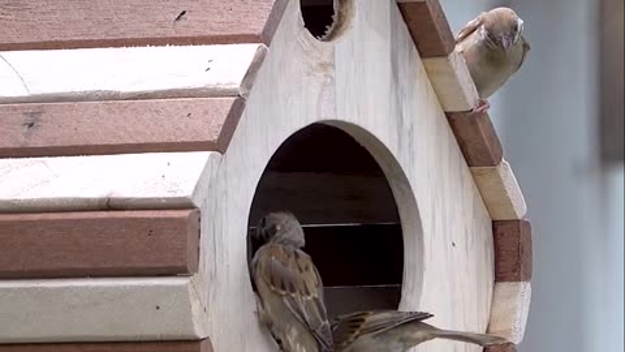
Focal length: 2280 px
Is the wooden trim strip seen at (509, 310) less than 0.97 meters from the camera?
no

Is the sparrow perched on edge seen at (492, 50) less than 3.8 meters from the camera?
yes

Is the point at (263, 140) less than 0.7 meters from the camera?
no

